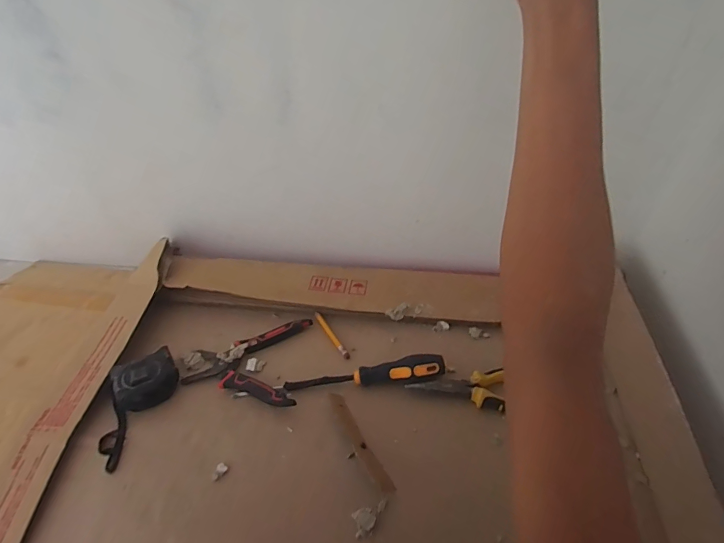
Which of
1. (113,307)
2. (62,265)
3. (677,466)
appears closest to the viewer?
(677,466)

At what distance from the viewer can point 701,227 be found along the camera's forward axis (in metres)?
0.430

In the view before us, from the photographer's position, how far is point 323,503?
1.301 feet

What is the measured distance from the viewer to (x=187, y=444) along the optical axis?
1.475 ft

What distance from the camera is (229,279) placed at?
61.1 centimetres

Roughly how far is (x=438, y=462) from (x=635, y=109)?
457 mm

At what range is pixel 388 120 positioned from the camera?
52.9cm

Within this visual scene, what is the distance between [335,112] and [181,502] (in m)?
0.472

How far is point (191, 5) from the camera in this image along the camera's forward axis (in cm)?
45.1

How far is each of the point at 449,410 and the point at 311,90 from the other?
1.361 feet

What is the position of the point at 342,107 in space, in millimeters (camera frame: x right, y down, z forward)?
(-25, -209, 518)

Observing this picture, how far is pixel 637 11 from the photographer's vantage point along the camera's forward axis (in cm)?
43.8

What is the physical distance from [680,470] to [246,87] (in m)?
0.605

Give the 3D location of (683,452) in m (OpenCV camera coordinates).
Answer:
(0.293, 0.165, 0.370)

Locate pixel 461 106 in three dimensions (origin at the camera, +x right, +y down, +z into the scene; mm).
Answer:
(122, -204, 501)

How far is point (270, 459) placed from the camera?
430 mm

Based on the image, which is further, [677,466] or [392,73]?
[392,73]

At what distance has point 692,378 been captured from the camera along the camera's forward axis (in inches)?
16.95

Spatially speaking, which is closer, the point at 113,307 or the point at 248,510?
the point at 248,510

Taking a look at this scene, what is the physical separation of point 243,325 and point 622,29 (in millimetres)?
592

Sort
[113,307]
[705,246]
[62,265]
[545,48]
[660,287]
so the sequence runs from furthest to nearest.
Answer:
[62,265] > [113,307] > [660,287] > [705,246] > [545,48]

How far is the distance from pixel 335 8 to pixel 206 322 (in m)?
0.428

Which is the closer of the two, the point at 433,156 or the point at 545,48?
the point at 545,48
